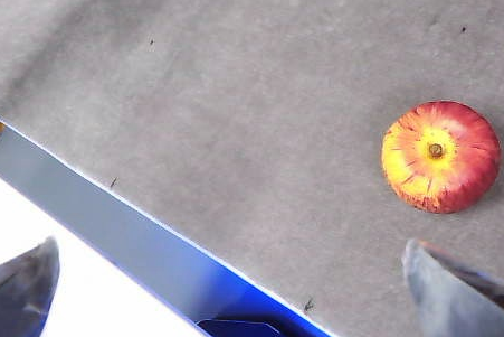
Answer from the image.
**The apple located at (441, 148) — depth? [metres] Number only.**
0.311

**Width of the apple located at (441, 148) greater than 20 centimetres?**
no

